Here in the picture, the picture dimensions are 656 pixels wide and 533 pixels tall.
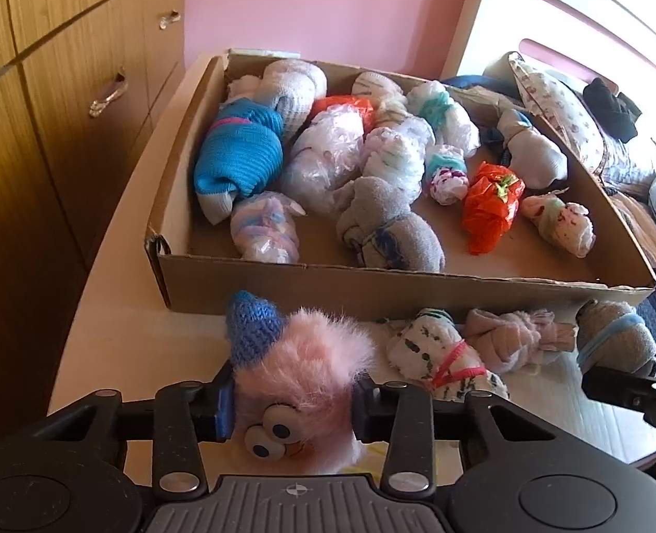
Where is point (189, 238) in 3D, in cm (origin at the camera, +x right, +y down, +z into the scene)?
(-7.6, -1.6, 20.7)

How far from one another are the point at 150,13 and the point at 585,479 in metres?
0.70

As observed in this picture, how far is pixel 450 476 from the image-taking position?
0.15 metres

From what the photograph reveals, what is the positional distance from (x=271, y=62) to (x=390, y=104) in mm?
110

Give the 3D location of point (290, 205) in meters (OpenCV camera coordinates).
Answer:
(-0.020, -0.034, 0.213)

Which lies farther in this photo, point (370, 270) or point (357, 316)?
point (357, 316)

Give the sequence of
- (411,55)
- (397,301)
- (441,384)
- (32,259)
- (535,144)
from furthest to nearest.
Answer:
(411,55), (535,144), (32,259), (397,301), (441,384)

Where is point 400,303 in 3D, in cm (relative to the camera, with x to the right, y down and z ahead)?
(3.5, 1.8, 18.8)

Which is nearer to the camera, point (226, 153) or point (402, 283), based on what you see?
point (402, 283)

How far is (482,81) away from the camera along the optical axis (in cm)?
84.5

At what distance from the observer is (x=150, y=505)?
52mm

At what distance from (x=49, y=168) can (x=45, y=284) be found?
0.10 meters

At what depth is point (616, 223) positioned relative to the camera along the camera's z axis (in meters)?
0.25

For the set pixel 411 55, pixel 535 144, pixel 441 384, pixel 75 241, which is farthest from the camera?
pixel 411 55

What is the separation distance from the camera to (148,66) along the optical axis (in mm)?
532

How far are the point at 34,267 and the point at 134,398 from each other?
0.666 ft

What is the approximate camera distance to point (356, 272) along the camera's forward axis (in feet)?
0.56

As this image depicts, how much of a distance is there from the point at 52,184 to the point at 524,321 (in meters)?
0.37

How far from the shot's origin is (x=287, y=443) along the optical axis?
4.61 inches

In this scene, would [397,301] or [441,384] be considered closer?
[441,384]

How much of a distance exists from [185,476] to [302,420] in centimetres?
5.7

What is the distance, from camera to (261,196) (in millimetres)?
215

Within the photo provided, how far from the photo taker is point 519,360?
0.18 m
